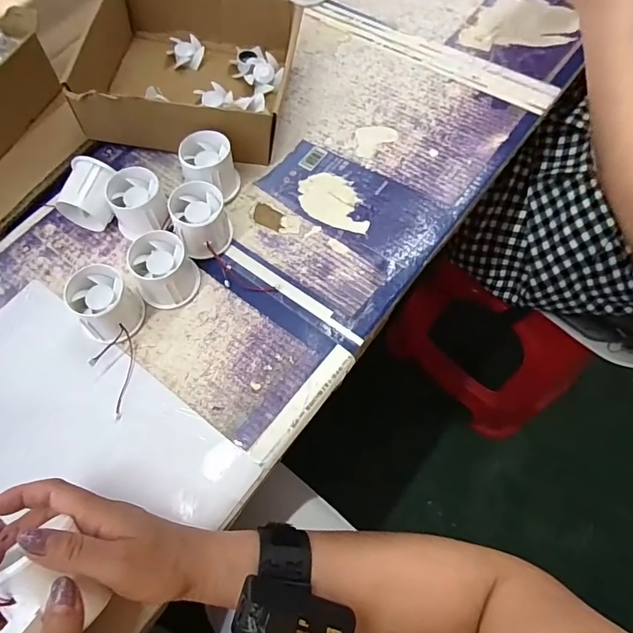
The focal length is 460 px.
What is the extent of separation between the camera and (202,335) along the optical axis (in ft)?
1.332

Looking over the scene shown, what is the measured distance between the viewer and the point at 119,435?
1.194 feet

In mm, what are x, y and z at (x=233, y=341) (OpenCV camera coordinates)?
(-77, 23, 406)

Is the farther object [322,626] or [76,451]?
[76,451]

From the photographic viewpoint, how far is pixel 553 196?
2.084 feet

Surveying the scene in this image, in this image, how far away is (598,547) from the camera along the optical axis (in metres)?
1.027

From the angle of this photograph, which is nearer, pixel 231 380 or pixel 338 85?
pixel 231 380

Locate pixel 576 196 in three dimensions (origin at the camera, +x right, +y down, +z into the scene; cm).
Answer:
(32.4, -15.2, 62.4)

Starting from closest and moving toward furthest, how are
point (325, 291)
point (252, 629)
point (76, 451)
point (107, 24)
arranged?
point (252, 629), point (76, 451), point (325, 291), point (107, 24)

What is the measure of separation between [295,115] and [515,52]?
274 millimetres

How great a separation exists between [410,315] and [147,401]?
77.9 cm

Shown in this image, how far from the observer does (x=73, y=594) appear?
9.58 inches

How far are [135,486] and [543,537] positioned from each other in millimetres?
990

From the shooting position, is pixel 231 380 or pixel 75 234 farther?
pixel 75 234

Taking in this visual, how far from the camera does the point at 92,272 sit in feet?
1.242

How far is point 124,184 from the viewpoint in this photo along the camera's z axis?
428mm

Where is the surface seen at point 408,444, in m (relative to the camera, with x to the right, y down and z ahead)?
(0.202, 0.292, 1.064)

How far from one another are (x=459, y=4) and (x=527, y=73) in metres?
0.146

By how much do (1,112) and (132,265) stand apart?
0.827ft

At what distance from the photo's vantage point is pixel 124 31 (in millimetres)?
518

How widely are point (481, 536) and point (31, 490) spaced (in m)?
1.005

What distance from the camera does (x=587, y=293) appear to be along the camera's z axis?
2.147 feet

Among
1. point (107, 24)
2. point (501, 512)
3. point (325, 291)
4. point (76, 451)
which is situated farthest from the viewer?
point (501, 512)
